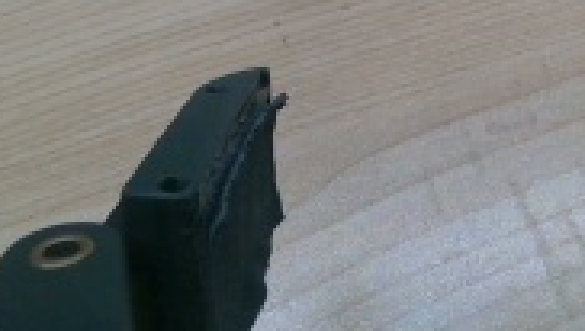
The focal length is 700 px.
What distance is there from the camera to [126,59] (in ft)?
0.636

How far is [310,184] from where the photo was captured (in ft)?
0.566

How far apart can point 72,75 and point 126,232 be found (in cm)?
13.1

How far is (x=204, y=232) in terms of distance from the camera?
0.074 m

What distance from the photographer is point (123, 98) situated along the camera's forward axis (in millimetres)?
190

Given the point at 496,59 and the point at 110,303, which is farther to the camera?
the point at 496,59

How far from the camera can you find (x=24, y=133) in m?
0.191

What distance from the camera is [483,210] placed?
0.533ft

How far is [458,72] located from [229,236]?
111 millimetres

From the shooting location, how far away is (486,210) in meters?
0.162

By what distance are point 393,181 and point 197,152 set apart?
95 mm

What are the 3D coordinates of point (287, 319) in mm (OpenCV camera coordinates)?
(0, 34, 162)

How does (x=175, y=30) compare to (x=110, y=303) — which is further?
(x=175, y=30)

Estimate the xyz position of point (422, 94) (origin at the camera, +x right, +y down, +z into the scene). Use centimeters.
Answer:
(3.3, -1.8, 17.5)

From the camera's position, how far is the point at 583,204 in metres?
0.159

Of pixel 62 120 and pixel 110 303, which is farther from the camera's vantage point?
pixel 62 120

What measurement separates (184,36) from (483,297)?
0.104m

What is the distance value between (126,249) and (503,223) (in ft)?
0.358

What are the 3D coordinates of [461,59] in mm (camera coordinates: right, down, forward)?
(44, -28, 177)

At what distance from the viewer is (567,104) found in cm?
16.7
